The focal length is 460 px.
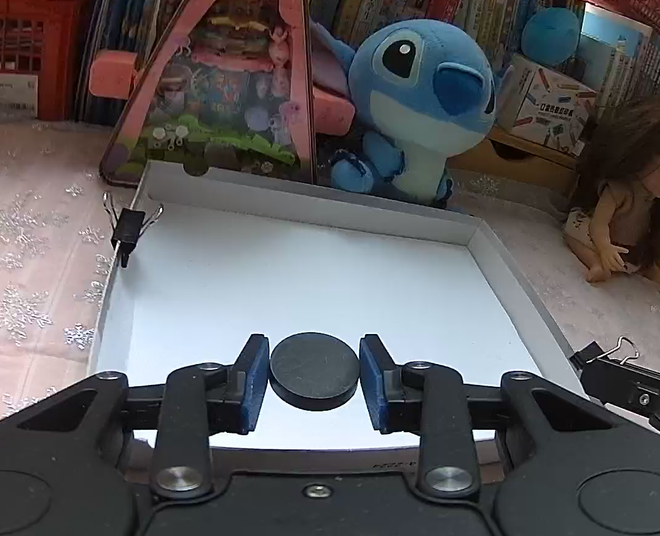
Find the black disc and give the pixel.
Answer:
(314, 369)

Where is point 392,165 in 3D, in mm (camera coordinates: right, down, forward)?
(53, -86, 378)

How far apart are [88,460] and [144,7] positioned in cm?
40.6

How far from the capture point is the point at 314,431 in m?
0.22

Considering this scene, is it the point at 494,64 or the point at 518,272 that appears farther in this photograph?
the point at 494,64

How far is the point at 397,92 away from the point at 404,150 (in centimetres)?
5.4

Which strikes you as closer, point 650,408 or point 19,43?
point 650,408

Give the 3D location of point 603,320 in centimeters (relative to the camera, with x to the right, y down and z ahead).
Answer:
(27.8, 5.8, 40.7)

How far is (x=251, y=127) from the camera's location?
34.7 centimetres

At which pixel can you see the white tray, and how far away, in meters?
(321,266), 0.333 meters

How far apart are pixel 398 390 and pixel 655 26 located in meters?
0.70

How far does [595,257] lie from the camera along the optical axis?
1.573 feet

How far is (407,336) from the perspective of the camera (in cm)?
30.3

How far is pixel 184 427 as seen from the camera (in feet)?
0.25

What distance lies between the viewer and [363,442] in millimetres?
227

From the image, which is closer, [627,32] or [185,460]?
[185,460]

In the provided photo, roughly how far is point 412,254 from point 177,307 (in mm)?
206

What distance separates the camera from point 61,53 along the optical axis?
0.33 meters

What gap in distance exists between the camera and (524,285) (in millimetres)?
349
